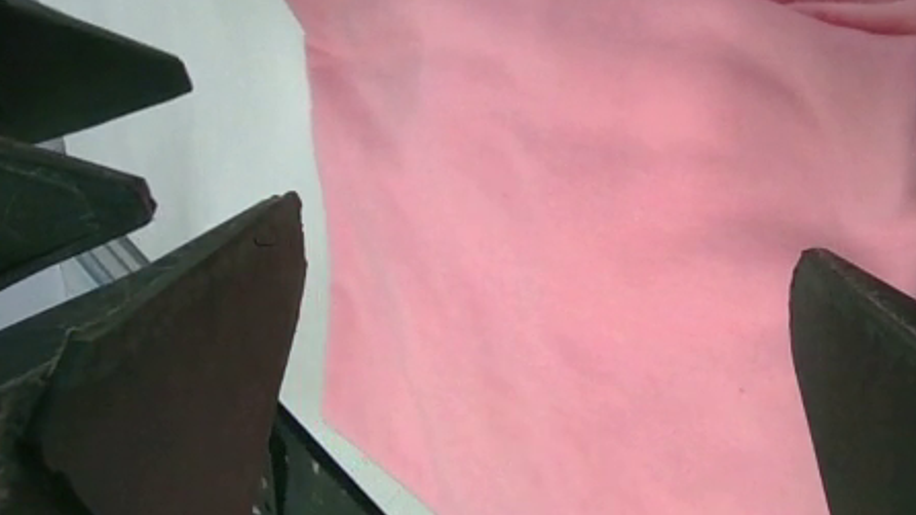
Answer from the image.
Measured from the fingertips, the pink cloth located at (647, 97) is 7.5 cm away.
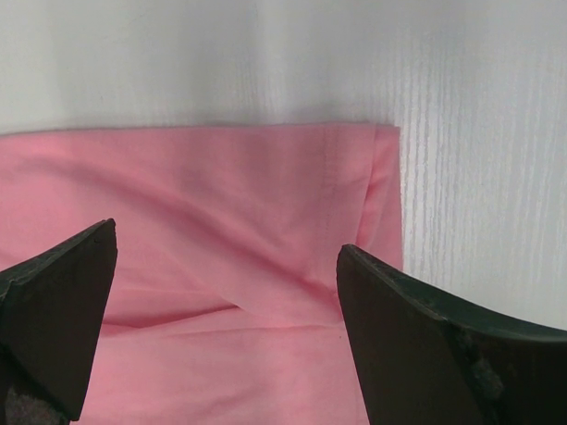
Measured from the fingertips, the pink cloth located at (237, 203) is 7.9 cm away.
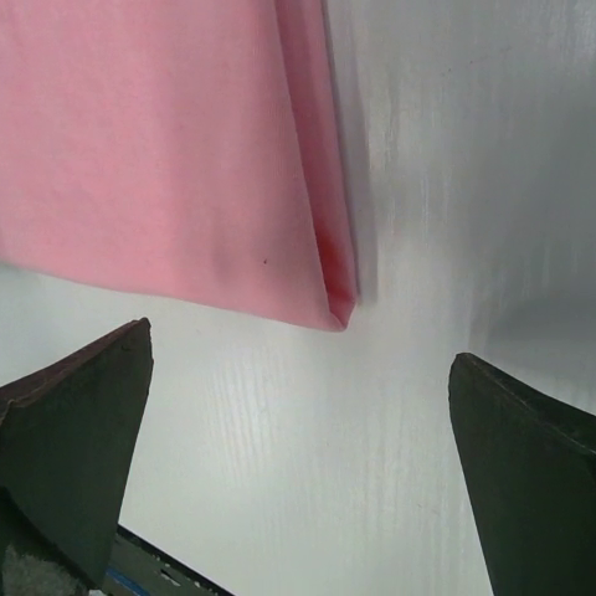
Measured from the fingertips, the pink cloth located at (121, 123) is 10.4 cm away.
